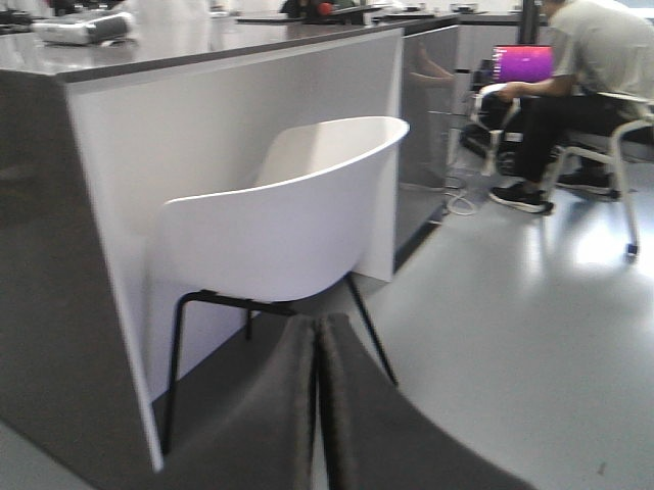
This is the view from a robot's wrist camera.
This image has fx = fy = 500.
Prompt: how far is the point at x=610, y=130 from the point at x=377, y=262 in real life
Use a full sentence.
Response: distance from the point at x=377, y=262 to the point at x=610, y=130 is roughly 1.20 m

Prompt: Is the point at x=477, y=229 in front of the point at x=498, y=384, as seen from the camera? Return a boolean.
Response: False

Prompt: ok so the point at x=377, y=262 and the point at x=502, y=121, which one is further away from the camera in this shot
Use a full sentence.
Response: When the point at x=377, y=262 and the point at x=502, y=121 are compared by camera distance, the farther is the point at x=502, y=121.

